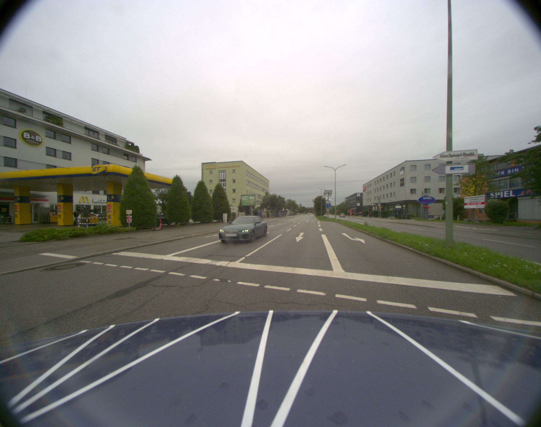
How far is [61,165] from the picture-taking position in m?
31.0

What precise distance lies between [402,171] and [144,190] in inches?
2382

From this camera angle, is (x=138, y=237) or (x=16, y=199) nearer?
(x=138, y=237)

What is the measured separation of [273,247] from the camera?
919 cm

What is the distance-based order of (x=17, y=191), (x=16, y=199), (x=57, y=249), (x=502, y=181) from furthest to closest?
1. (x=502, y=181)
2. (x=16, y=199)
3. (x=17, y=191)
4. (x=57, y=249)

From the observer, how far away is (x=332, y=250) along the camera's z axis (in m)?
8.58

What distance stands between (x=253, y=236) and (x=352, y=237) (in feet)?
21.3

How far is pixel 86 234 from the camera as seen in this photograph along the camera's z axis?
11442 millimetres

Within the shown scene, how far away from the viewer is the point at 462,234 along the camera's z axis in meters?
15.1

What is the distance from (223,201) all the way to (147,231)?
49.3ft

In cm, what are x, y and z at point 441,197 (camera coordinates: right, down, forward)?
(4377, -456, 4895)

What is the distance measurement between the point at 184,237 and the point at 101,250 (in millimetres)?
5069

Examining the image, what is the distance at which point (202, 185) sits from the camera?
25.5 meters

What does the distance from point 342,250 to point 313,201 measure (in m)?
67.1

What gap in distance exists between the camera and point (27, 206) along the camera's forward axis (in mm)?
22762

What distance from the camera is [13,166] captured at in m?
28.1

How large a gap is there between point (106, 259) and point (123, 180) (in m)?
14.3

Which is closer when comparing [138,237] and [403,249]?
[403,249]

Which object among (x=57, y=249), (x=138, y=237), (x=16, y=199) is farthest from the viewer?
(x=16, y=199)

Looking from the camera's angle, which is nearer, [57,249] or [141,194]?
[57,249]

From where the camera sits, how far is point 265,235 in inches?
511

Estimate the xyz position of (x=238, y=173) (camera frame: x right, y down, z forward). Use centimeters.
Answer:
(-1105, -1435, 6409)

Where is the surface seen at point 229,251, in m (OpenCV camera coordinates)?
(-1.90, 1.65, 8.70)
